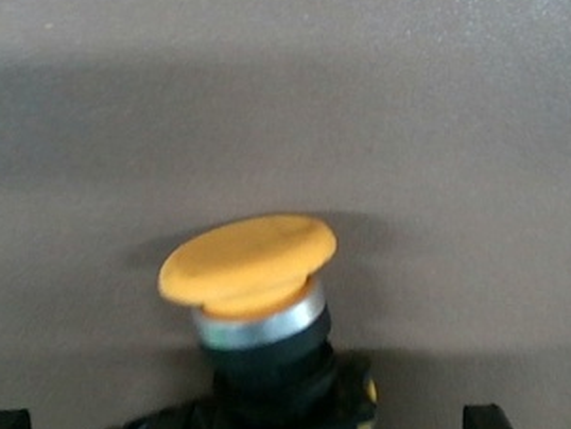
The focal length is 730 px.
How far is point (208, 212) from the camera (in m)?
0.18
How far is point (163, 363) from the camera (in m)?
0.18
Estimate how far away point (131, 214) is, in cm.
17.9
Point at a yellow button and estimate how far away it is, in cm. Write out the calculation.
Pixel: (248, 267)
Edge pixels: (158, 287), (333, 252)
Apparent span = sqrt((333 - 158)^2 + (287 - 252)^2) = 178 px
Real span ≈ 3.8 cm
Depth = focal length * real span / apparent span = 730 * 3.8 / 178 = 15.6 cm
